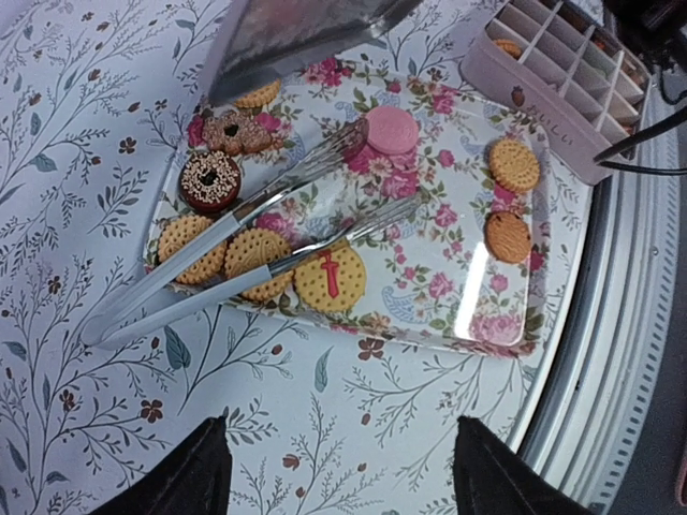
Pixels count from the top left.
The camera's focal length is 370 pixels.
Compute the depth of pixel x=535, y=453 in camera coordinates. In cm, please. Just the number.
24
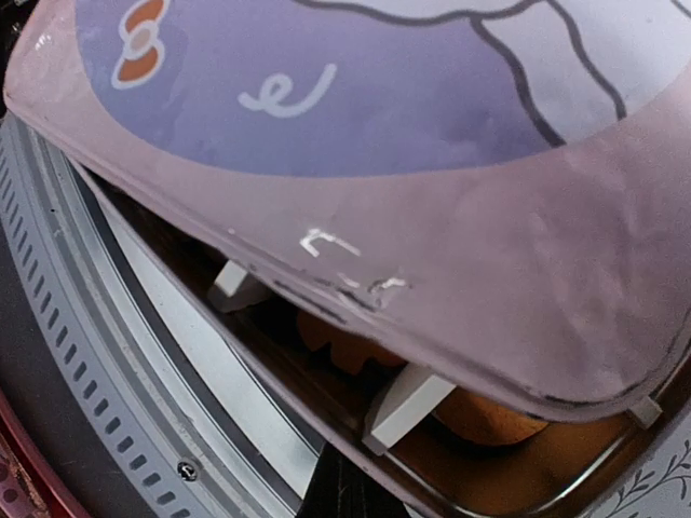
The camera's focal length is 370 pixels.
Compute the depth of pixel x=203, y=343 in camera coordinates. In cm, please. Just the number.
13
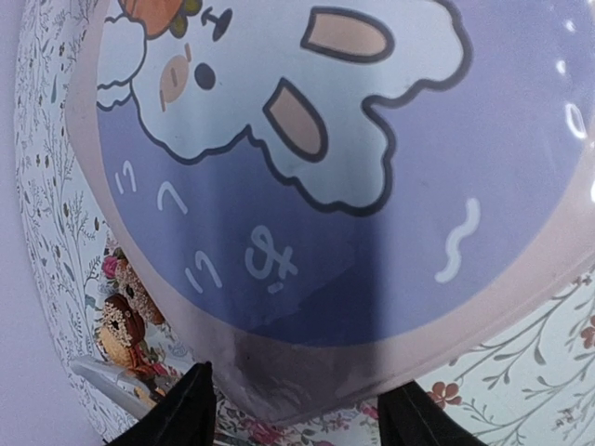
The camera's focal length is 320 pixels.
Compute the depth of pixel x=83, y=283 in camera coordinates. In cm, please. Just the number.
28
